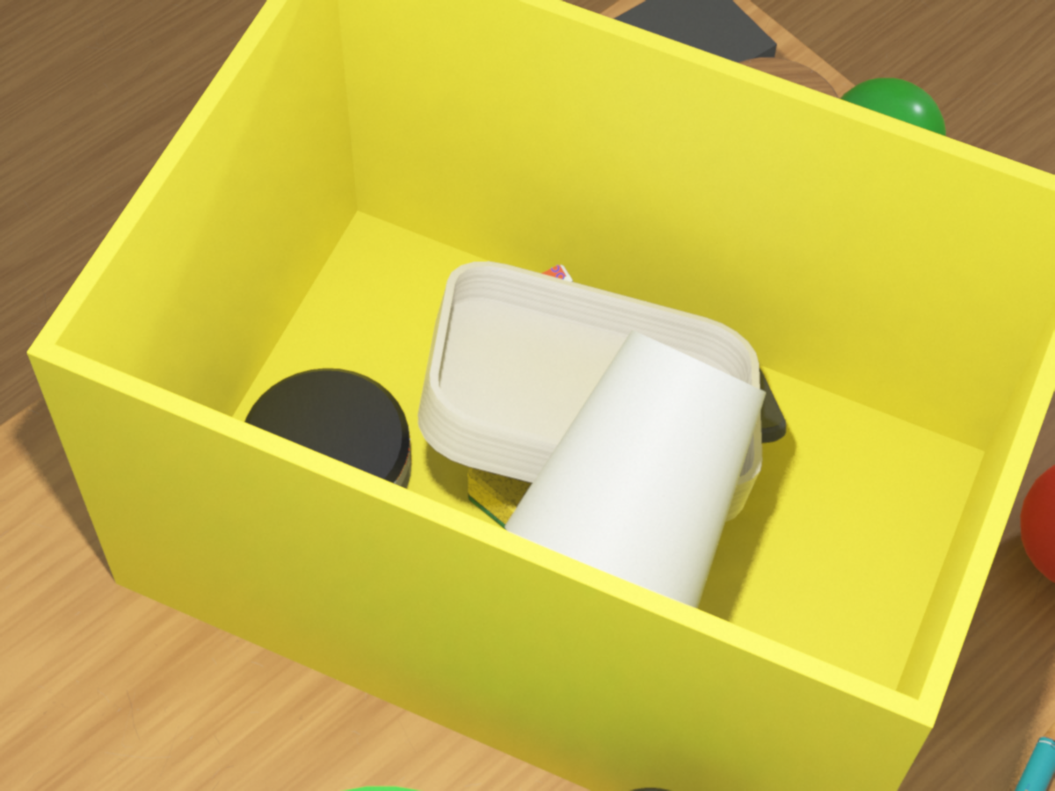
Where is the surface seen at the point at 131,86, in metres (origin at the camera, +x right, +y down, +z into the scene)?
(-0.416, -0.325, 2.042)

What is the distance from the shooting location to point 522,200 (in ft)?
3.29

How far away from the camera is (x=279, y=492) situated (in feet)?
2.57

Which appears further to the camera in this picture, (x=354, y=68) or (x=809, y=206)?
(x=354, y=68)

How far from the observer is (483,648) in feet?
2.72

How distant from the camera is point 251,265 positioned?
95.7cm

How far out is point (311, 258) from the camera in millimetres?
1038

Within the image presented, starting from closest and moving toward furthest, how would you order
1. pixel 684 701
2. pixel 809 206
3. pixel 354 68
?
pixel 684 701
pixel 809 206
pixel 354 68

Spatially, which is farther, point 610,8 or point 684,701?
point 610,8

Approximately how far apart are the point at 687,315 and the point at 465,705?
0.22 metres

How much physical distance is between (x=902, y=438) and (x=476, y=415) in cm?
25.3

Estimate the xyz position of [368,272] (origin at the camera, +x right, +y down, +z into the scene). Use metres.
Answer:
(-0.087, -0.067, 1.060)

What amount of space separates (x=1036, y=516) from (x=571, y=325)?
0.24 metres

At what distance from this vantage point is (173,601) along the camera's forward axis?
37.47 inches

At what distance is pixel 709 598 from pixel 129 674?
0.29 meters

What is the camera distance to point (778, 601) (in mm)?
966

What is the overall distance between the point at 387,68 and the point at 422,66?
23mm

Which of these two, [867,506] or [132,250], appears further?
[867,506]

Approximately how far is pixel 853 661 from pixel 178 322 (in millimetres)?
364

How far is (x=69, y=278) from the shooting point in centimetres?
191.9

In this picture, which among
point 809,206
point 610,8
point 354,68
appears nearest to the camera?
point 809,206

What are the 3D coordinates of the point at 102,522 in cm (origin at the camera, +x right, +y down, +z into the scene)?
(-19.7, 5.9, 90.2)

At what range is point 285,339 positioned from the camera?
1.04 m
